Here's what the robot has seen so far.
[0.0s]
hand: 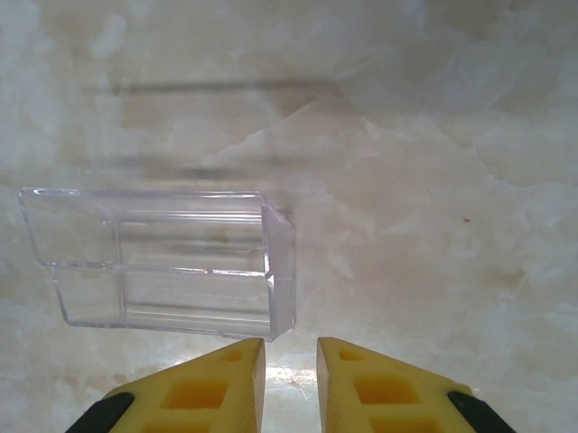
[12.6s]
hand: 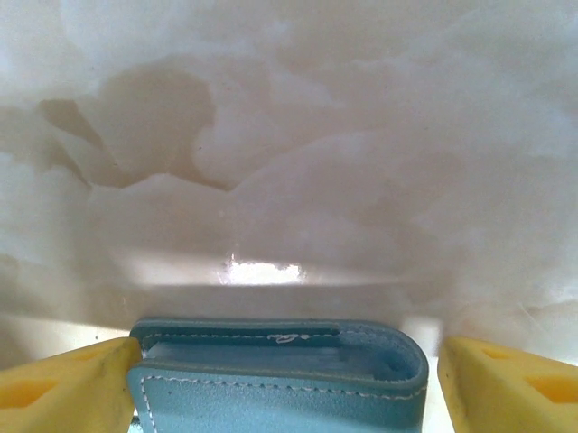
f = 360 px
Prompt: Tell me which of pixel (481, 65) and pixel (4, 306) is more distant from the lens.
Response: pixel (4, 306)

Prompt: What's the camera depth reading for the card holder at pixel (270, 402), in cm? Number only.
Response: 7.8

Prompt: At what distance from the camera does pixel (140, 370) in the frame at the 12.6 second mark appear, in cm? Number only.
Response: 8.3

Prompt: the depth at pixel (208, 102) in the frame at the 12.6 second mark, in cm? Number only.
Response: 7.6

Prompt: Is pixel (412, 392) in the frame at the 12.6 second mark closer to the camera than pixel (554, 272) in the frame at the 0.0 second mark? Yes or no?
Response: yes

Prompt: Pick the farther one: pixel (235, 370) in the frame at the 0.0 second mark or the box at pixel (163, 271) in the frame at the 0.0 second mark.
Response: box at pixel (163, 271) in the frame at the 0.0 second mark

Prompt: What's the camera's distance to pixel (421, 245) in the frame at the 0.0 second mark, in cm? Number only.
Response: 18.3

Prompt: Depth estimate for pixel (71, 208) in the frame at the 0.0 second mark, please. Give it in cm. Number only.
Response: 20.9

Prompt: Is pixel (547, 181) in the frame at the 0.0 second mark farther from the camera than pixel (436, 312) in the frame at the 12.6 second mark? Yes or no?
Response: yes

